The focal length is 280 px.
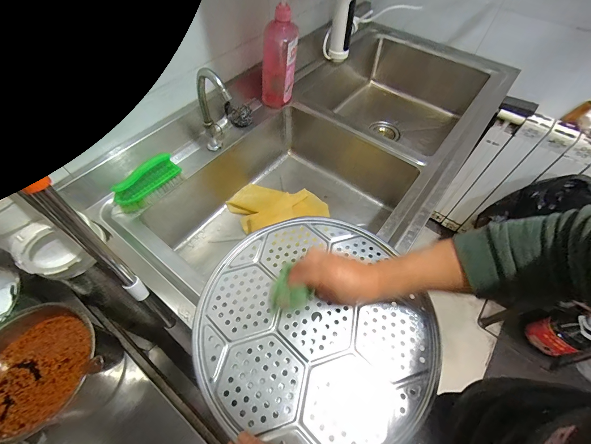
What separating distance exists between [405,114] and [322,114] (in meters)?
0.519

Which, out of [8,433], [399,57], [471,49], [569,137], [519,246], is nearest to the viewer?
[519,246]

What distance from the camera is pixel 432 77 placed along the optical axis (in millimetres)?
1066

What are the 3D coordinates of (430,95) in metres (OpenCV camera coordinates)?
(0.559, -0.520, 1.137)

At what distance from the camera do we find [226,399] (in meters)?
0.383

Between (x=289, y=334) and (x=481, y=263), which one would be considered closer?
(x=481, y=263)

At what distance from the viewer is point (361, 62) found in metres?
1.095

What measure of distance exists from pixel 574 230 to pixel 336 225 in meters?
0.335

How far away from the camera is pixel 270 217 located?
2.378 feet

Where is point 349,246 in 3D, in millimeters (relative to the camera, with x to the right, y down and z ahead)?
(104, 47, 524)

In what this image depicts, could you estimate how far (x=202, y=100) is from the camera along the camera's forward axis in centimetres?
57.9

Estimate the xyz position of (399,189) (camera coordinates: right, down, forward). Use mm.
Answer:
(281, -87, 744)

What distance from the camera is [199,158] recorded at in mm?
666

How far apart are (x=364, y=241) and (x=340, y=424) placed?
292 millimetres

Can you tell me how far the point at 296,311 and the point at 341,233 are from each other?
0.577 ft

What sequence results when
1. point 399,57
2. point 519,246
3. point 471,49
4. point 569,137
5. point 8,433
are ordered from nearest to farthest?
point 519,246, point 8,433, point 569,137, point 399,57, point 471,49

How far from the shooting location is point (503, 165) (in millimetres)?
1082

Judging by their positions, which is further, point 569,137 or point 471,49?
point 471,49

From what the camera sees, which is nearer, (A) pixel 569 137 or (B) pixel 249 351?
(B) pixel 249 351

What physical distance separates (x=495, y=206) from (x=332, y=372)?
3.290 feet

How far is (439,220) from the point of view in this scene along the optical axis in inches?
57.42

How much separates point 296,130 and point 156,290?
1.902ft

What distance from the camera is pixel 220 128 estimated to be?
65.3 cm
